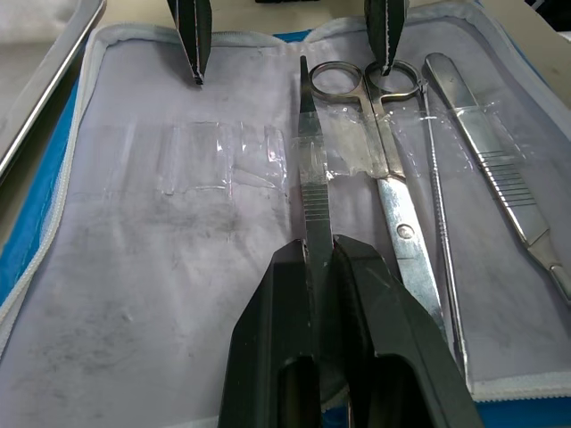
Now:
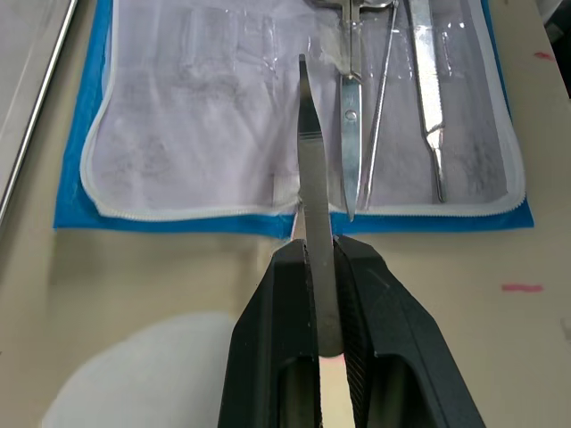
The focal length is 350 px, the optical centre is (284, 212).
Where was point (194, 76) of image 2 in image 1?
[177, 207]
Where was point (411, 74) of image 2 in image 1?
[471, 164]
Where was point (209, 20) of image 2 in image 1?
[195, 137]
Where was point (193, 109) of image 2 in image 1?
[173, 252]
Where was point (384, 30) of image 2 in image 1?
[418, 119]
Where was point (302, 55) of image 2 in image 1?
[318, 162]
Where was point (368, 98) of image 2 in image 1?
[421, 205]
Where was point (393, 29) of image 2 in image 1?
[429, 116]
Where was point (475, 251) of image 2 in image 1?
out of view
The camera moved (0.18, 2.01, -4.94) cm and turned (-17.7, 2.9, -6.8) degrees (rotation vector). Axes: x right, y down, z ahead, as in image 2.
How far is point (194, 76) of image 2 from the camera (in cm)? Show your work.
Same point in image 1: (177, 207)
Lens distortion: small
Corrected for the turn = (177, 207) rotated by (17.7, -2.9, 6.8) degrees = (158, 79)
Parallax in x = 158 - 194 = -36 px
Pixels from centre = 158 - 284 = -126 px
Depth = (focal length × move right - pixels from centre × move ahead) / parallax = (350 × 0.18 - (-126) × (-4.94)) / (-36) = (63 - 622.44) / (-36) = -559.44 / (-36) = 15.5 cm
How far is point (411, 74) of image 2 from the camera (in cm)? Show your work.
Same point in image 1: (471, 164)
Lens distortion: small
Corrected for the turn = (471, 164) rotated by (17.7, -2.9, 6.8) degrees = (475, 72)
Parallax in x = 475 - 411 = 64 px
Pixels from centre = 475 - 284 = 191 px
Depth = (focal length × move right - pixels from centre × move ahead) / parallax = (350 × 0.18 - 191 × (-4.94)) / 64 = (63 - (-943.54)) / 64 = 1006.54 / 64 = 15.7 cm
